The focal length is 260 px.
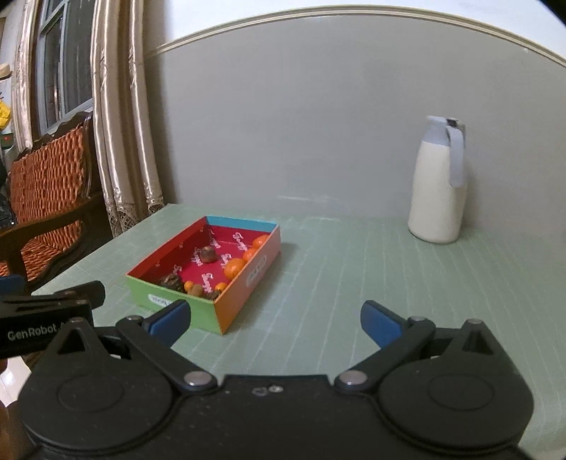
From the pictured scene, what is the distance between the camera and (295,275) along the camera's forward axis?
442mm

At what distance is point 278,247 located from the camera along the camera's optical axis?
1.642 feet

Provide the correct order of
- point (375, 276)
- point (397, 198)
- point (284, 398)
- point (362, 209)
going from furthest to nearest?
point (362, 209), point (397, 198), point (375, 276), point (284, 398)

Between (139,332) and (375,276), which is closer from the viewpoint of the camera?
(139,332)

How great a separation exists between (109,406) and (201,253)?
1.467 ft

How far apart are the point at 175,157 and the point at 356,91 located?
0.596 metres

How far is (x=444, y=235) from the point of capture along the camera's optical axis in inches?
18.93

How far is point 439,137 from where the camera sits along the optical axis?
0.414 meters

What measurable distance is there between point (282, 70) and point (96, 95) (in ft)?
1.965

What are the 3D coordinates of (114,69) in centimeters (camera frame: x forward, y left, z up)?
(58.4, 51.0, 54.0)

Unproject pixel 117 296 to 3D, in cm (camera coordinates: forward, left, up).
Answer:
(39.1, 27.6, -10.0)

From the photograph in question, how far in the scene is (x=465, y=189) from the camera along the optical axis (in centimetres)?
43.6

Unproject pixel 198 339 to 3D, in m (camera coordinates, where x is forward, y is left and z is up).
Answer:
(0.316, 0.100, -0.130)

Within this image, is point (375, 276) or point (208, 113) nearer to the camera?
point (375, 276)

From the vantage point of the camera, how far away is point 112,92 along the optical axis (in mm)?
610

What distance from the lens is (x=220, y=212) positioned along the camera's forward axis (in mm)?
724

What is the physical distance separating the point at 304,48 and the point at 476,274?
644 mm

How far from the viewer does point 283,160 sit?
2.243 feet

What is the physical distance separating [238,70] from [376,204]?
0.522 meters

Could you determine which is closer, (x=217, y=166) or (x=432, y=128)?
(x=432, y=128)

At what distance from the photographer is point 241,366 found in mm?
279

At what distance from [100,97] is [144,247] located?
1.812 feet

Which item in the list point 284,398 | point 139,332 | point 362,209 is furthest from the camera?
point 362,209
